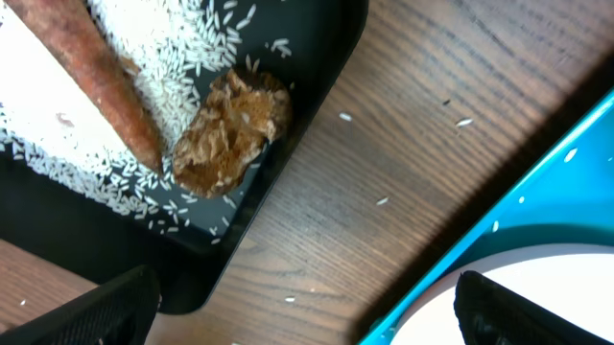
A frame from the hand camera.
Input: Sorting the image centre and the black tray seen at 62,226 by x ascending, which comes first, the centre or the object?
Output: the object
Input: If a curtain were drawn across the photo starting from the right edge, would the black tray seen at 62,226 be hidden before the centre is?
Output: no
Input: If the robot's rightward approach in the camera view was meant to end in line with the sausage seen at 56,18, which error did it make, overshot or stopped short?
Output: overshot
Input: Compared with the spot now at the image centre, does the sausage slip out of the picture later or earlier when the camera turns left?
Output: later
